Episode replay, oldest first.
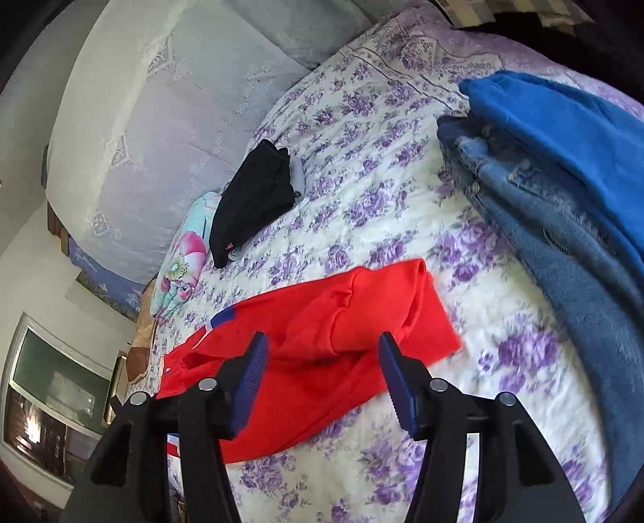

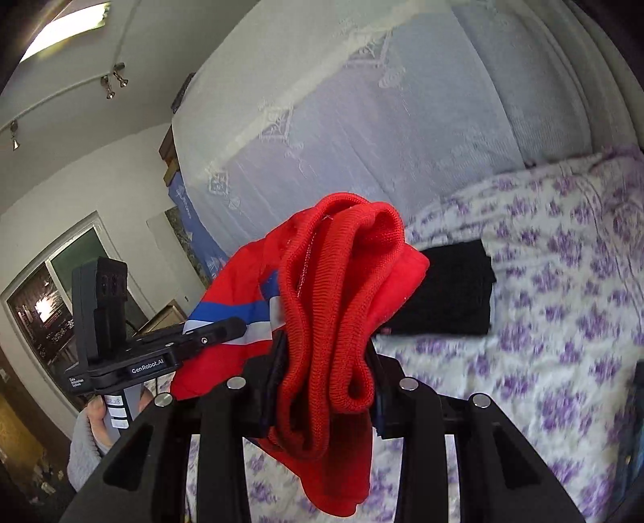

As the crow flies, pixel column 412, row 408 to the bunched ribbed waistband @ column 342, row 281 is 0.051 m.
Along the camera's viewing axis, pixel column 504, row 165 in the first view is 0.145 m out.
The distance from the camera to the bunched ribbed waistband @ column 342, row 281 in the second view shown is 0.090 m.
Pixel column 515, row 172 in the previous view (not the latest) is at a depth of 0.134 m.
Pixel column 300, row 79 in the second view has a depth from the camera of 0.653 m.
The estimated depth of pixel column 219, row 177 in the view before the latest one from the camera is 0.856 m.
